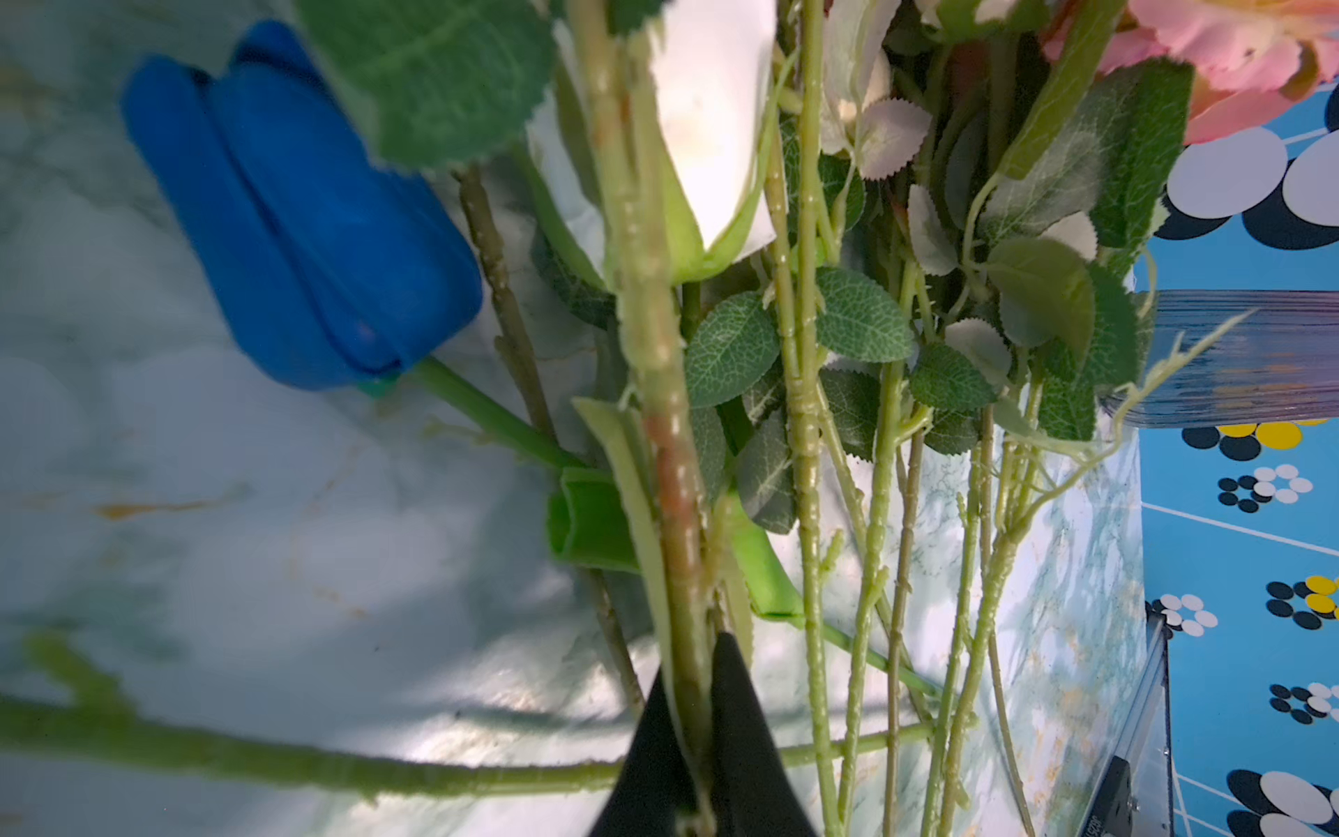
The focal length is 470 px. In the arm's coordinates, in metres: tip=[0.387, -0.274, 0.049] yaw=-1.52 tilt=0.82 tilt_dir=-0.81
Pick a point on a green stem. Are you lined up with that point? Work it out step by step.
Green stem: pixel (495, 420)
Where the gripper would land if lowered straight down: (620, 610)
Offset right in the image ~ -0.031 m
Offset up in the image ~ 0.046 m
Image right, in the arm's axes = (cos(yaw), sin(yaw)) = (cos(-1.52), sin(-1.52)) = (0.051, -0.999)
Image up, in the arm's axes = (-sin(yaw), cos(yaw)) = (0.999, 0.051)
Move = offset right * image right + offset up * image up = -0.031 * (0.051, -0.999) + 0.046 * (0.999, 0.051) = (0.044, 0.033) m
New position = tip + move = (0.387, -0.274) + (0.044, 0.033) = (0.431, -0.241) m
Distance to move = sqrt(0.044**2 + 0.033**2) = 0.055 m
Lined up (within 0.02 m)? 0.055 >= 0.02, so no
